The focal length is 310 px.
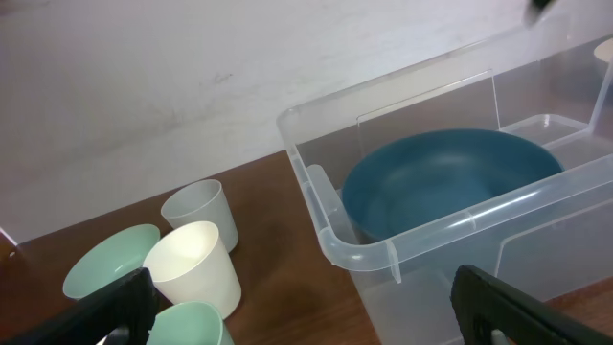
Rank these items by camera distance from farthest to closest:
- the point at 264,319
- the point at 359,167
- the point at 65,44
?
the point at 65,44 → the point at 359,167 → the point at 264,319

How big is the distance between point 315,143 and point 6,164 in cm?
57.2

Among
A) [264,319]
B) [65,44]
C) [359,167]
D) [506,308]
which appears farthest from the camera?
[65,44]

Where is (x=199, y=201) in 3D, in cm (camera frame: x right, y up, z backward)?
(-13.7, -3.6, -39.4)

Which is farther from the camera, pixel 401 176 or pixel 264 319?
pixel 401 176

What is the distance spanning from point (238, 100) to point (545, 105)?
48.4 centimetres

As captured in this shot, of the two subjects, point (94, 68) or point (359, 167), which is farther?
point (94, 68)

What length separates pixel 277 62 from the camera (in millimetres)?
553

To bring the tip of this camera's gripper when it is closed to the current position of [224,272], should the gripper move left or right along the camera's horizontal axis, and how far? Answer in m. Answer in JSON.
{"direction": "left", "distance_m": 0.079}

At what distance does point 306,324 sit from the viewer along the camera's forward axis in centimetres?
28.4

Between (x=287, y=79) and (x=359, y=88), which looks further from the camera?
(x=287, y=79)

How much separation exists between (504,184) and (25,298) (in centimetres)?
65.7

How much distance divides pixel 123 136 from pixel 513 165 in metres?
0.604

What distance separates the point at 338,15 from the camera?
1.766ft

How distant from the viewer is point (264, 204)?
0.476 meters

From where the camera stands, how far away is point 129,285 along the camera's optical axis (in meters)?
0.082

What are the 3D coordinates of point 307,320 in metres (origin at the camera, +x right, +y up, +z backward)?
(0.000, -0.136, -0.286)

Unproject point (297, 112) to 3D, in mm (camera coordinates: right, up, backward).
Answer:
(-13, 73, -376)

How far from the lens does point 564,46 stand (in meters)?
0.393

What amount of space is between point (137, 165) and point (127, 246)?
209 mm

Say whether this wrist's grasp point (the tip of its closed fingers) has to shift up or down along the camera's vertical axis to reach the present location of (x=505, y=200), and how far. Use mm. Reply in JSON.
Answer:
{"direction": "up", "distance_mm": 21}

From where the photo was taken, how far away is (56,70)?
50.3 centimetres

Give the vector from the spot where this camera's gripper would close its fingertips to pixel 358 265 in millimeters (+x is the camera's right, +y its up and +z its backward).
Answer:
(25, -10, -52)

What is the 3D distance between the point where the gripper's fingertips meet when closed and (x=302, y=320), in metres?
0.219

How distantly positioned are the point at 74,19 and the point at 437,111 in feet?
1.848

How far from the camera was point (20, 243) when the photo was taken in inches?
24.37

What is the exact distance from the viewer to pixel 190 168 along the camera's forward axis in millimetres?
609
